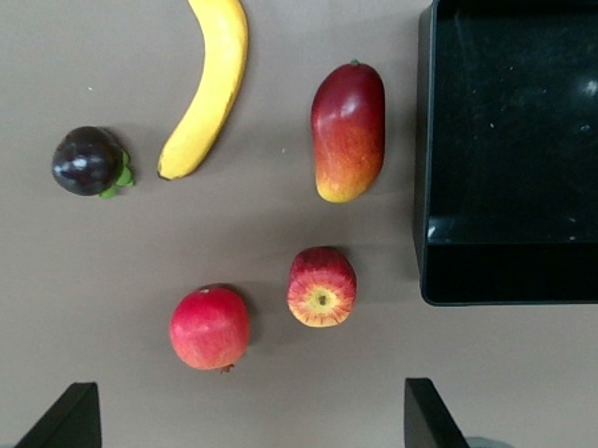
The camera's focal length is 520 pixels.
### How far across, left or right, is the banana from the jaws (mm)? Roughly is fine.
left: 56 mm

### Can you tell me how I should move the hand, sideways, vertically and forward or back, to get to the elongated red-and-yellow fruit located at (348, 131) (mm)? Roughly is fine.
right: 59 mm / up: 92 mm / forward: 265 mm

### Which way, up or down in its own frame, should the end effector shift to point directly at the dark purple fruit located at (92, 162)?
up

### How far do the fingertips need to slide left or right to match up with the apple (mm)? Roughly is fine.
right: 39 mm

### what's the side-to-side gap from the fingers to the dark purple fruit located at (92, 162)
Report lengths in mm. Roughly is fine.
left: 160 mm

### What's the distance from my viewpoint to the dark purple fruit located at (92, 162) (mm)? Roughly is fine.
around 448 mm

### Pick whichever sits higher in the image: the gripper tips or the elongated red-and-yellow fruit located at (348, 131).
the elongated red-and-yellow fruit located at (348, 131)

